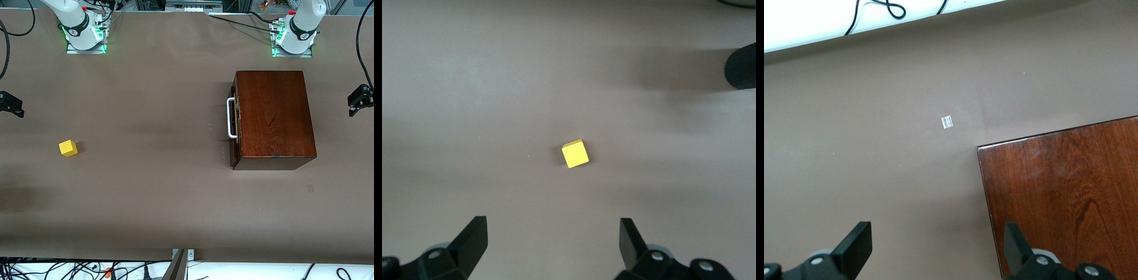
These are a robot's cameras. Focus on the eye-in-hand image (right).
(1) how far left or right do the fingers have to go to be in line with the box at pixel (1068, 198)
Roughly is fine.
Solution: right by 19 cm
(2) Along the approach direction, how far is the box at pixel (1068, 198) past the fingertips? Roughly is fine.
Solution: about 18 cm
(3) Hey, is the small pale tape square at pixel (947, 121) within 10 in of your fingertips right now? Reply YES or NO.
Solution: NO
